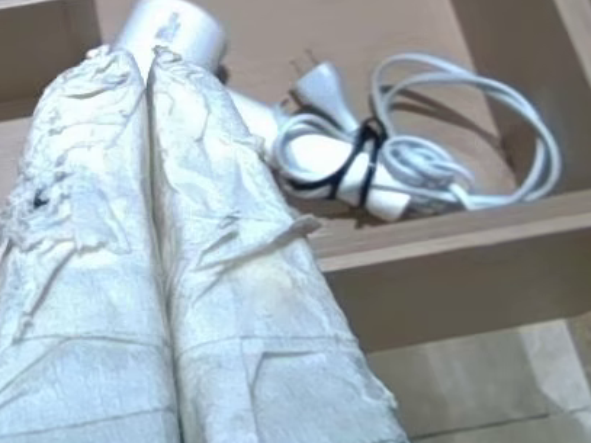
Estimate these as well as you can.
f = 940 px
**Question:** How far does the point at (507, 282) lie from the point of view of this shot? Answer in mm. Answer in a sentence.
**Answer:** The range from the camera to the point at (507, 282) is 471 mm.

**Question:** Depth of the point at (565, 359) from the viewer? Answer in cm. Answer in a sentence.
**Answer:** The z-distance from the camera to the point at (565, 359) is 86.0 cm.

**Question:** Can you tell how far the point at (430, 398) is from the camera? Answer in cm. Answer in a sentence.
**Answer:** From where the picture was taken, the point at (430, 398) is about 82.5 cm away.

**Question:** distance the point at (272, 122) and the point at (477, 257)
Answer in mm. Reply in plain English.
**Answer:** Straight-line distance, the point at (272, 122) to the point at (477, 257): 187 mm.

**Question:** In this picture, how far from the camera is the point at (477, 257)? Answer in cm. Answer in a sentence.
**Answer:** The point at (477, 257) lies at roughly 41.7 cm from the camera.

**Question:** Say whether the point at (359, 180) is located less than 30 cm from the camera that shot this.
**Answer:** No.

